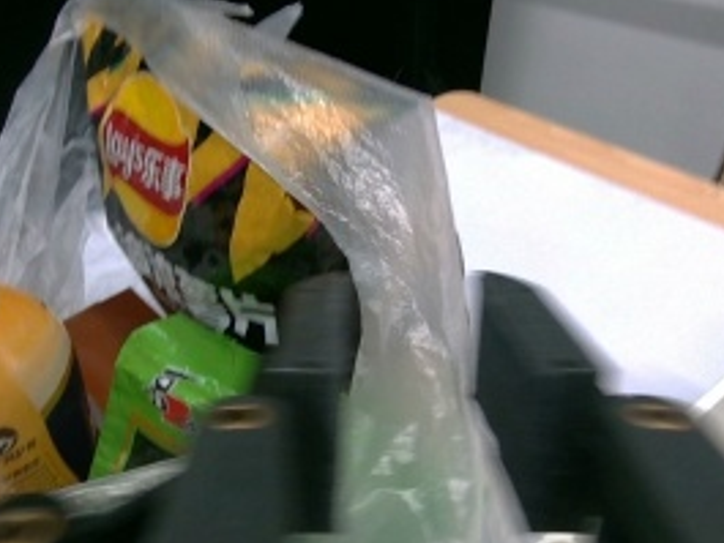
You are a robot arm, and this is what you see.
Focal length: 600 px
Out of the point at x=575, y=377 and the point at x=659, y=367, closest to the camera is the point at x=575, y=377.
Seen from the camera, the point at x=624, y=192 lies at a depth of 17.8 inches.
Seen from the camera, the point at x=722, y=91 lies at a depth of 49.8 inches.
Comparing how far the point at x=555, y=252 and the point at x=714, y=83 are from the camera, the farther is the point at x=714, y=83.
The camera sees the point at x=610, y=110 at a depth of 57.6 inches.
